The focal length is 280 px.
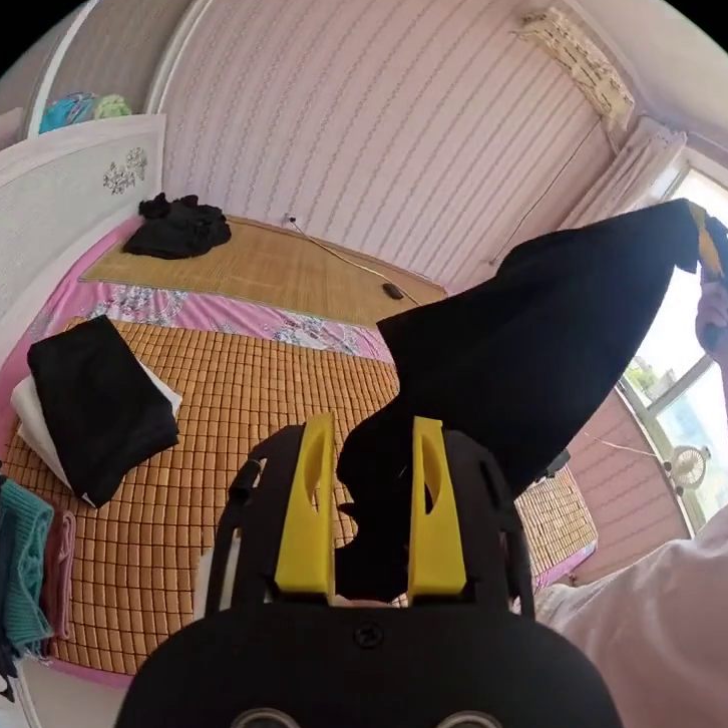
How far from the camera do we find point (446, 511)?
7.0cm

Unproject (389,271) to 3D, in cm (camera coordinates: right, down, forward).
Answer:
(14.6, -55.3, 164.6)

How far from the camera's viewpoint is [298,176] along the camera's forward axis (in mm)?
1333

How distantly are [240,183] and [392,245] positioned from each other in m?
0.971

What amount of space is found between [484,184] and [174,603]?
2176mm

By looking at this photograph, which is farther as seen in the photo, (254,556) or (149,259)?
(149,259)

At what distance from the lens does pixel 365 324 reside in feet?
3.628

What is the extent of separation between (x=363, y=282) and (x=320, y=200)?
0.578 m

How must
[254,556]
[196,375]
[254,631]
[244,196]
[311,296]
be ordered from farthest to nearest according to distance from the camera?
[244,196]
[311,296]
[196,375]
[254,556]
[254,631]

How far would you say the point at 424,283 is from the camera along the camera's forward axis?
70.50 inches

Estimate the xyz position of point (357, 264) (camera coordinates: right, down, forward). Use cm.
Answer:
(-3.8, -54.7, 151.6)

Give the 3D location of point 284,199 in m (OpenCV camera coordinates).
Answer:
(-0.436, -0.916, 1.405)

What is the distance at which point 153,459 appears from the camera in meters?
0.432

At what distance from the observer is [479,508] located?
2.77 inches

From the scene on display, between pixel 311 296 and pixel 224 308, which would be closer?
pixel 224 308

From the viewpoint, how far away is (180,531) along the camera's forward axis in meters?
0.365

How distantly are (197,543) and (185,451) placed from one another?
184mm

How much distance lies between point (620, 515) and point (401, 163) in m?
2.323

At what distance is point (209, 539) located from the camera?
1.240ft

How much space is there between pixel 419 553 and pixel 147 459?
0.576 meters

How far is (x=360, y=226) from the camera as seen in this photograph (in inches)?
63.61

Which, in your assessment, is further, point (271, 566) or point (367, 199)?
point (367, 199)

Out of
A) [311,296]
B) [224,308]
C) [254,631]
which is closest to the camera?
[254,631]
